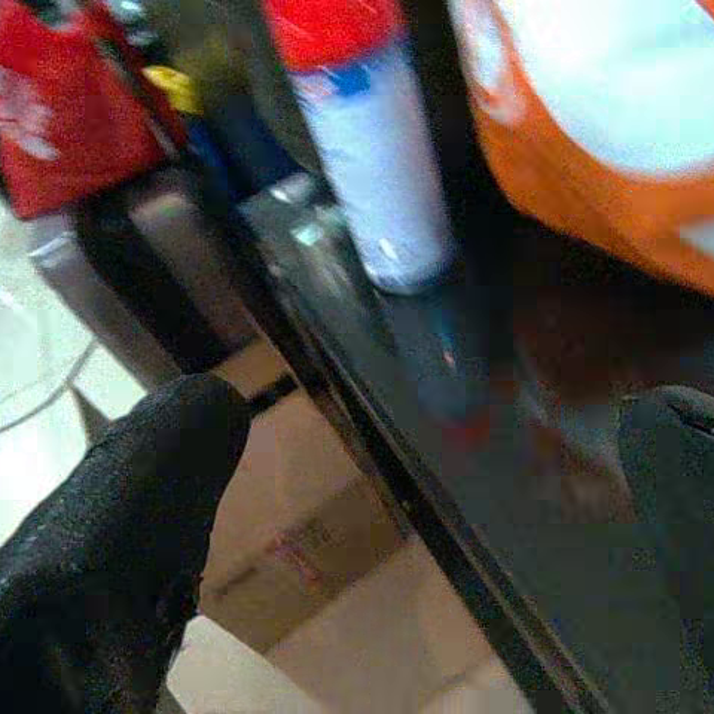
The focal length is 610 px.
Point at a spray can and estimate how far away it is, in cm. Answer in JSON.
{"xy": [368, 158], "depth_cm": 34.0}
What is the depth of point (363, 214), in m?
0.367
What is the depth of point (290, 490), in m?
0.782
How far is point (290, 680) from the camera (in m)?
0.851
